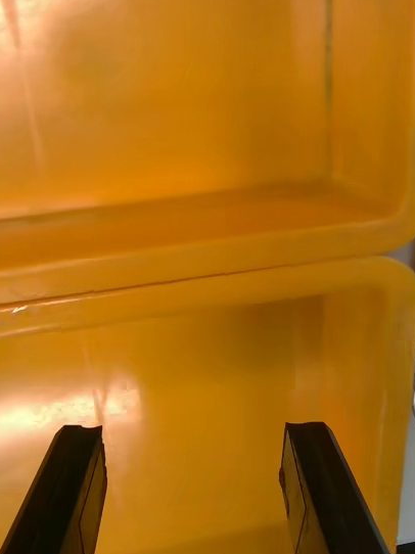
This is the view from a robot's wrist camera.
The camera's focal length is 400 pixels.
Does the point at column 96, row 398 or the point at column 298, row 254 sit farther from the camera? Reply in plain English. It's the point at column 96, row 398.
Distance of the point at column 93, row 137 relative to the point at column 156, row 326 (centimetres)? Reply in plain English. Best guess: 11.4 cm.
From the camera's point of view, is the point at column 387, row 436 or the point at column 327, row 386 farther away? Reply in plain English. The point at column 327, row 386 is more distant.
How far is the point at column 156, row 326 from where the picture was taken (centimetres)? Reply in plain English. Roughly 24.5 cm from the viewpoint.
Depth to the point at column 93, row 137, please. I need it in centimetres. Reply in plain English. That's 19.8 cm.
